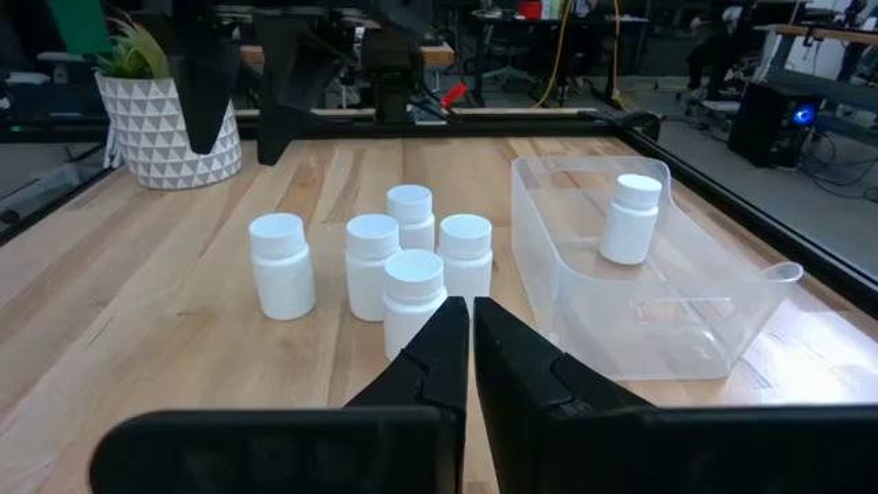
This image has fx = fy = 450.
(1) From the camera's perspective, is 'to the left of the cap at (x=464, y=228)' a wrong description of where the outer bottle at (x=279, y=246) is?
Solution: No
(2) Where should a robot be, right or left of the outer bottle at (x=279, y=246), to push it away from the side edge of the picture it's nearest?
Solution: Left
